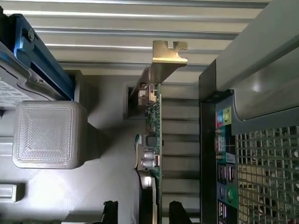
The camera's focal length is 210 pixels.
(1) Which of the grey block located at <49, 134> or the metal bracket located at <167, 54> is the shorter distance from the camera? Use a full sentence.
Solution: For the grey block located at <49, 134> versus the metal bracket located at <167, 54>, closer to the camera is the grey block.
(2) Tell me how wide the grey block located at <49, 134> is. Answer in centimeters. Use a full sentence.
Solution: From the image, the width of the grey block located at <49, 134> is estimated at 3.0 centimeters.
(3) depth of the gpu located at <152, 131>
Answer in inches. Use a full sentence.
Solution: The gpu located at <152, 131> lies at roughly 6.5 inches from the camera.
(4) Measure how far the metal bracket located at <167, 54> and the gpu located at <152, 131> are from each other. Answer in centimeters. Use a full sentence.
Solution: The segment joining the metal bracket located at <167, 54> and the gpu located at <152, 131> has a length of 6.8 centimeters.
